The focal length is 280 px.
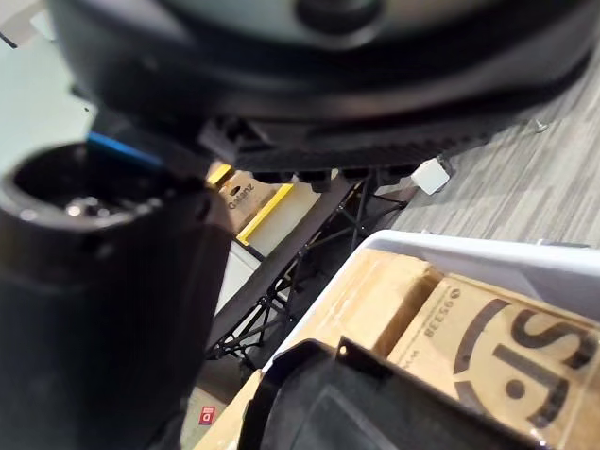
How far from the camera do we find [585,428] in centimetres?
10.5

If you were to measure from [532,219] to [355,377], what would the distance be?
1.148 meters

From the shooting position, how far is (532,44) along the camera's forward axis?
41 millimetres

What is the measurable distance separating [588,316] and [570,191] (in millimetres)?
1064

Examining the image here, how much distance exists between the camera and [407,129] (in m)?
0.061

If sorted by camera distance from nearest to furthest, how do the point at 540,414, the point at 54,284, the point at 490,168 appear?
1. the point at 54,284
2. the point at 540,414
3. the point at 490,168

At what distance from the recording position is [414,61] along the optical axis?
0.048m

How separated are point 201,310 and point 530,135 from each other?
5.308ft

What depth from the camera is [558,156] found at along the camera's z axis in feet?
3.366

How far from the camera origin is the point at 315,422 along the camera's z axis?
0.067m

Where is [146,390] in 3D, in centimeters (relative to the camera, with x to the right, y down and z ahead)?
(-3.6, 3.9, 6.7)

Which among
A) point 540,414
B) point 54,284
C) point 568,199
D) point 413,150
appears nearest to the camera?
point 54,284

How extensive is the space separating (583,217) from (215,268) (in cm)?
110.6

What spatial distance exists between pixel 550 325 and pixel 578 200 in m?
1.018

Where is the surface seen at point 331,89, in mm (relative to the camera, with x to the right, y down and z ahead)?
(6, -25, 54)

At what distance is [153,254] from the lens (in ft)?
0.188

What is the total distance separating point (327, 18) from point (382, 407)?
0.247 ft

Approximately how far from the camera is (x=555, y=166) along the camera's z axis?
3.299 ft

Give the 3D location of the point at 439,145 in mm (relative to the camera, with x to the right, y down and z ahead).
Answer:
(34, -19, 68)

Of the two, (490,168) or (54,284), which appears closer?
(54,284)

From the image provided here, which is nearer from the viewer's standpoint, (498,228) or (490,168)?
(498,228)

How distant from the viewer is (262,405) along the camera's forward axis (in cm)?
8.9

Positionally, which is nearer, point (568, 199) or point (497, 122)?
point (497, 122)
